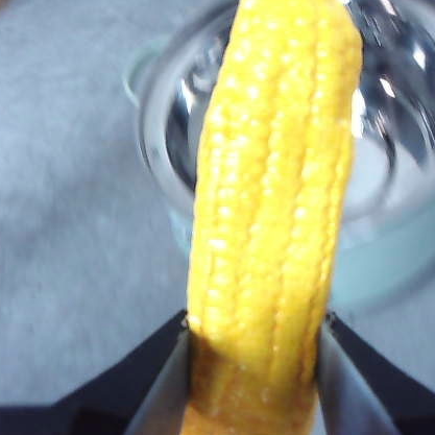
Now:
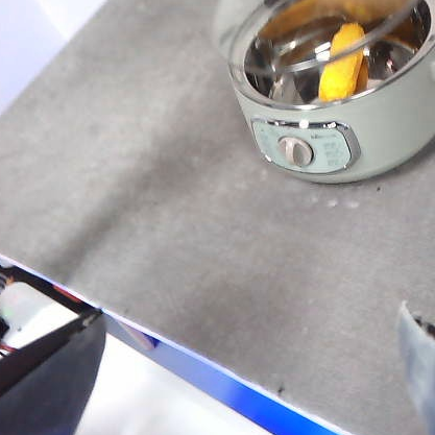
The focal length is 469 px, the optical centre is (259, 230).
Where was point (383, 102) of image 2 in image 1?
[374, 244]
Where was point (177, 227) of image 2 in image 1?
[65, 332]
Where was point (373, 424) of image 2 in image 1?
out of view
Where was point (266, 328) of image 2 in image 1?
out of view
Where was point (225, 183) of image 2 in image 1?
[139, 268]
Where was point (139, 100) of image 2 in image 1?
[34, 110]
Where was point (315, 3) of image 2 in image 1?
hidden
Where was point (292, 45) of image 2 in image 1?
hidden
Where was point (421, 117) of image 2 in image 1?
[426, 246]
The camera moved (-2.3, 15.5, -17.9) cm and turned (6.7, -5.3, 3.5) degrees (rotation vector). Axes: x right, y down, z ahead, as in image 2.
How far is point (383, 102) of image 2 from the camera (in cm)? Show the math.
Same point in image 1: (374, 244)
Lens distortion: small
Corrected for the turn = (374, 244) rotated by (-6.7, 5.3, -3.5) degrees = (425, 292)
Parallax in y = 292 - 102 = 190 px
Pixels from centre = 292 - 230 = 62 px
Depth = (focal length · move down - pixels from centre · move ahead) / parallax = (469 · 15.5 - 62 · (-17.9)) / 190 = (7269.5 - (-1109.8)) / 190 = 8379.3 / 190 = 44.1 cm
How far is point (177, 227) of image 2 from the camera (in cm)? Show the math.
Same point in image 1: (65, 332)
Lens distortion: small
Corrected for the turn = (65, 332) rotated by (-6.7, 5.3, -3.5) degrees = (117, 397)
Parallax in y = 397 - 227 = 170 px
Pixels from centre = 397 - 230 = 167 px
Depth = (focal length · move down - pixels from centre · move ahead) / parallax = (469 · 15.5 - 167 · (-17.9)) / 170 = (7269.5 - (-2989.3)) / 170 = 10258.8 / 170 = 60.3 cm
